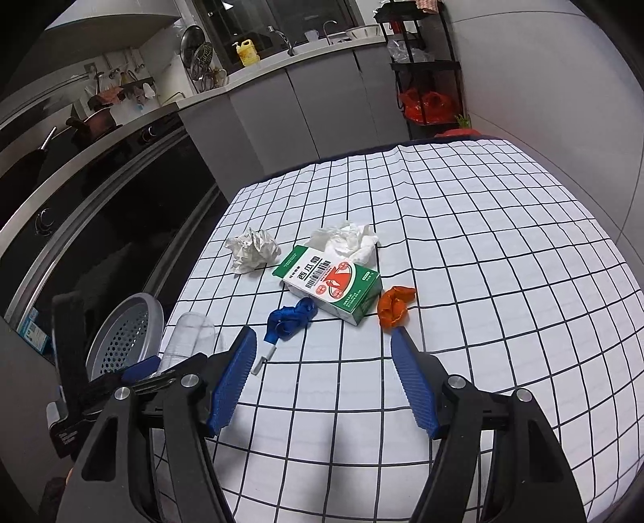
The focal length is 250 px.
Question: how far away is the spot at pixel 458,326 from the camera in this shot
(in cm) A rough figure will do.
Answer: 20 centimetres

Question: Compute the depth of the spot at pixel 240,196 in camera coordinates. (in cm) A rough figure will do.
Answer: 56 centimetres

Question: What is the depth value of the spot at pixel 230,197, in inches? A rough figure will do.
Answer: 41 inches

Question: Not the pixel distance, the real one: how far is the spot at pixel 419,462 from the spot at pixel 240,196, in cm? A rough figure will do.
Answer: 61 centimetres

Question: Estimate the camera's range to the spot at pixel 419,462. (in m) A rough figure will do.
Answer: 0.13 metres

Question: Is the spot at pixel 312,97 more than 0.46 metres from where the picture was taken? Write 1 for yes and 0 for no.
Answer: 1

